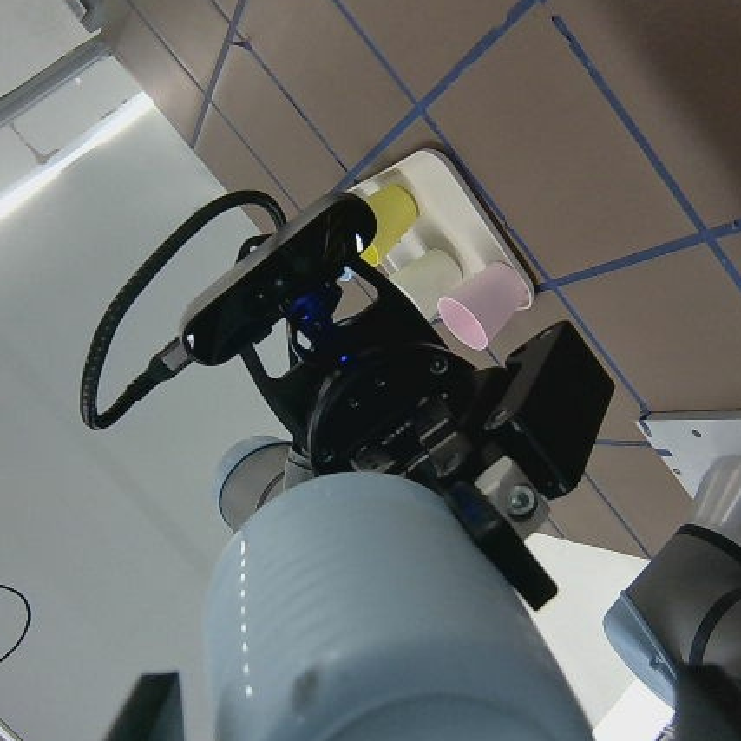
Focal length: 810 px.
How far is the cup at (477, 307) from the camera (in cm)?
93.7
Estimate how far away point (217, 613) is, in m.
0.179
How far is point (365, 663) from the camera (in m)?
0.135
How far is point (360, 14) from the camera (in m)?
0.810
